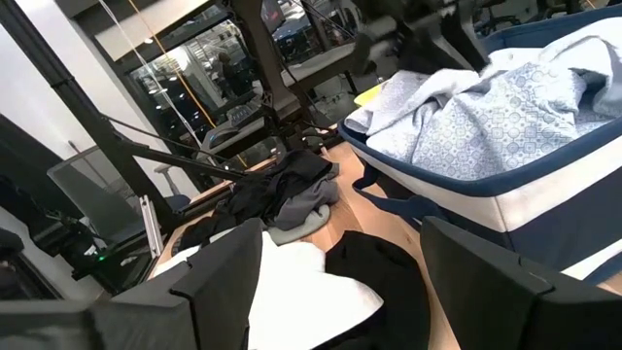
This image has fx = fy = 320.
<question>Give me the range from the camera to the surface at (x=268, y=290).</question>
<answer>roughly 31.9 cm</answer>
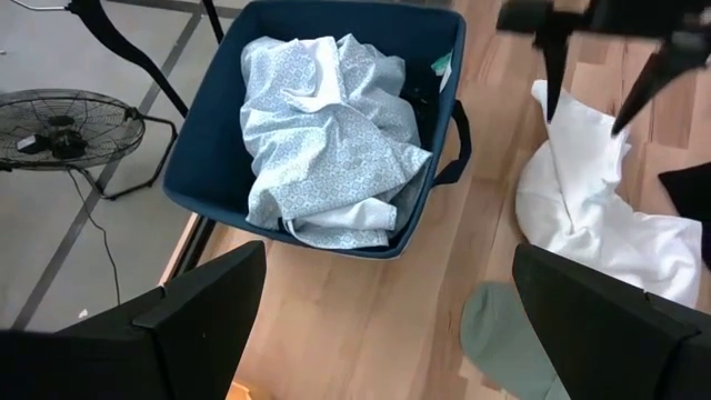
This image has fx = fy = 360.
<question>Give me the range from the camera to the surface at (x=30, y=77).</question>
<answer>roughly 212.3 cm</answer>
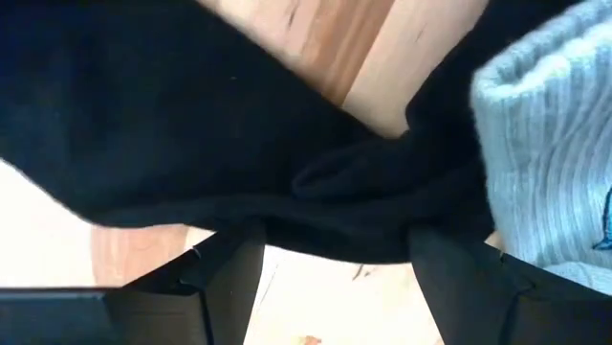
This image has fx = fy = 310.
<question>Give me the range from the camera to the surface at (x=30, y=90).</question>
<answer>roughly 10.1 cm</answer>
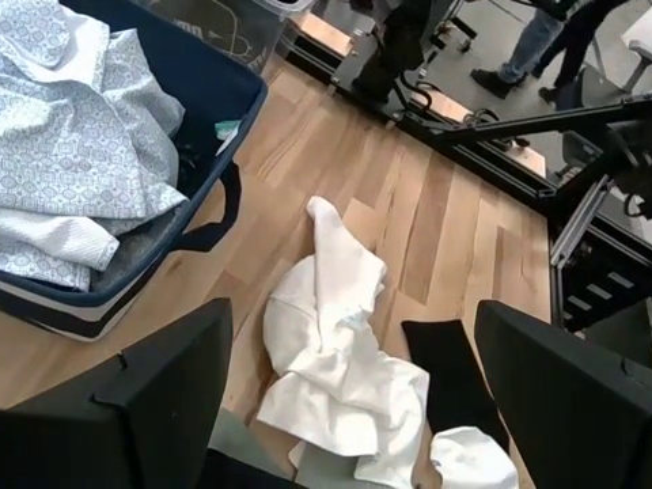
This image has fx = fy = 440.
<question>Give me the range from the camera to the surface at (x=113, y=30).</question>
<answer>roughly 41.5 cm</answer>
